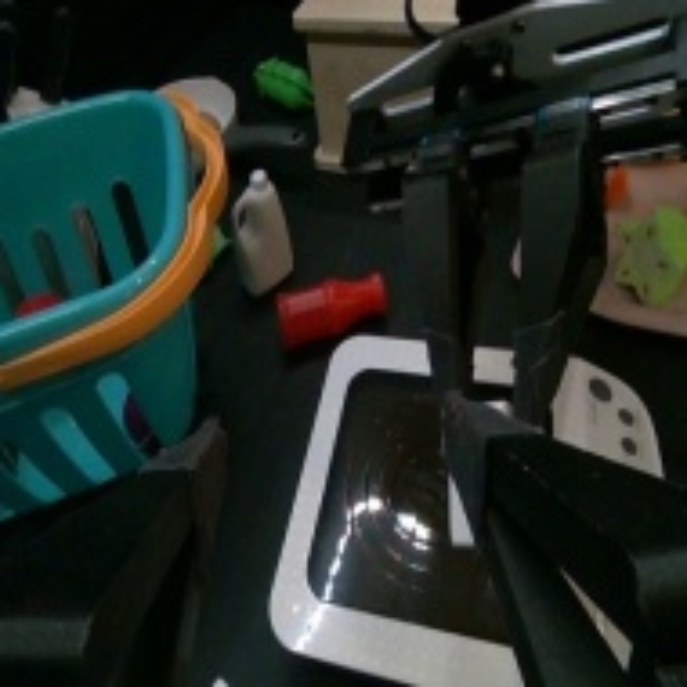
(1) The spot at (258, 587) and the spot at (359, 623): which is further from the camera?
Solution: The spot at (258, 587) is deeper.
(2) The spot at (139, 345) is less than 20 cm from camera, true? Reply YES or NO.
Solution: NO
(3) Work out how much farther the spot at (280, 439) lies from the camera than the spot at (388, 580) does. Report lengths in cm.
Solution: Roughly 8.2 cm farther from the camera.
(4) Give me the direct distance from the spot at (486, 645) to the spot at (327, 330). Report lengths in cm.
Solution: 19.5 cm
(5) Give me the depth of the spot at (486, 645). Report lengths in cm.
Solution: Somewhere near 23.8 cm.
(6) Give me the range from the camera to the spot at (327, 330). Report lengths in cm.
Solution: Roughly 38.8 cm.
